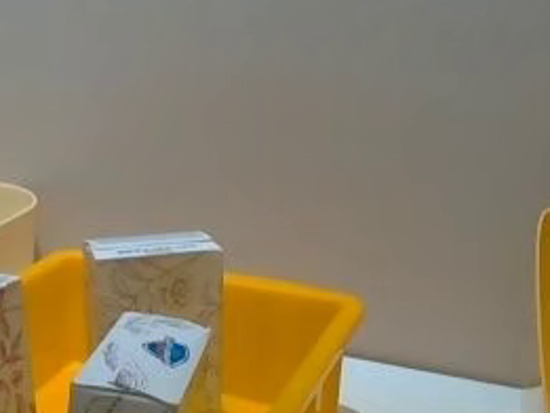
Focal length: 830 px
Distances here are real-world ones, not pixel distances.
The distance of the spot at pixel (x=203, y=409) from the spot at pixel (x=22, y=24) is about 288 millimeters.
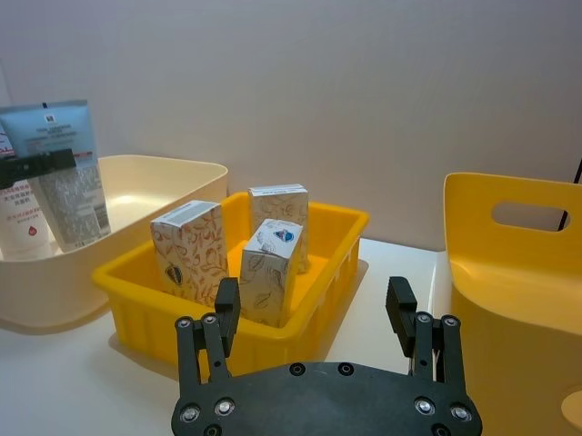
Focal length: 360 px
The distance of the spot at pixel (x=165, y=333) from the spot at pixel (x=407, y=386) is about 211 millimeters.
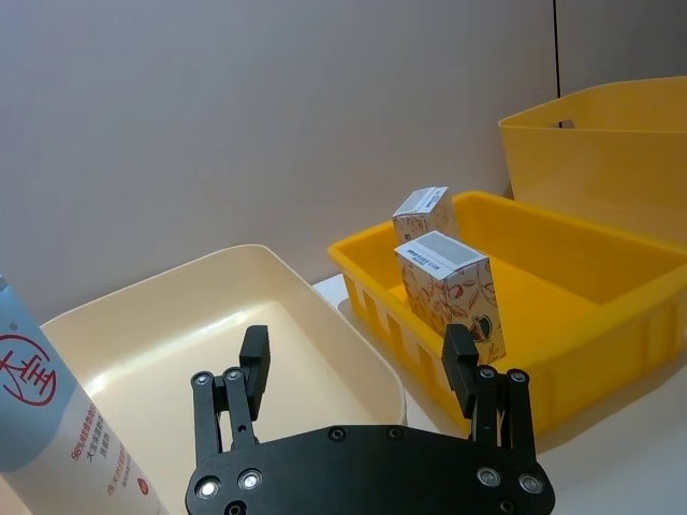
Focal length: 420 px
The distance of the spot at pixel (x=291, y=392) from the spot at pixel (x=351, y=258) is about 142 millimeters.
